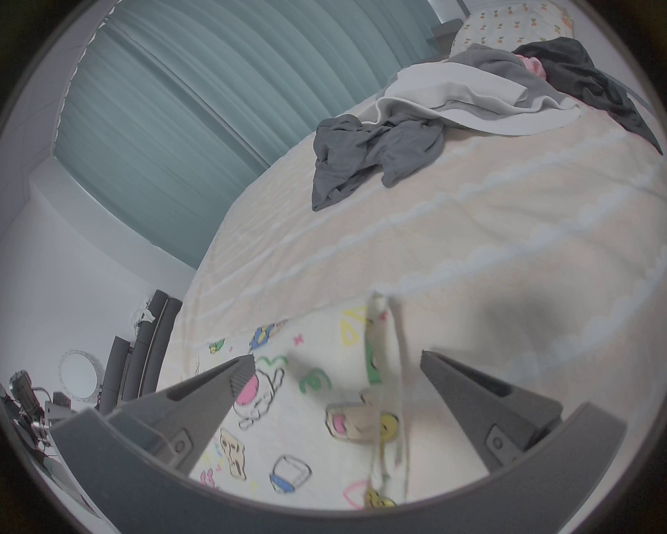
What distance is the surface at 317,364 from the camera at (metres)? 0.098m
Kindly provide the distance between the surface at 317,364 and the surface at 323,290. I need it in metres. 0.097m
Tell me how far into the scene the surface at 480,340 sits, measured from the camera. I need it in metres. 0.086m
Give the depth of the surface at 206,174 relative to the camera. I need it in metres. 1.166m
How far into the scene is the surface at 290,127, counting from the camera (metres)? 1.037m
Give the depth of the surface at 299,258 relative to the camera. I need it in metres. 0.247m
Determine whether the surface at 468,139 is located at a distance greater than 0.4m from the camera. no
